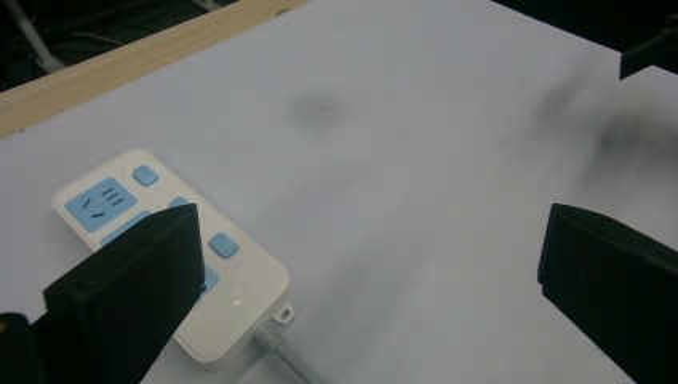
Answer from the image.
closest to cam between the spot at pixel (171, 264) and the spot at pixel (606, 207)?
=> spot at pixel (171, 264)
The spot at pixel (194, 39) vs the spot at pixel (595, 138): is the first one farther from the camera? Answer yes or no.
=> Yes.
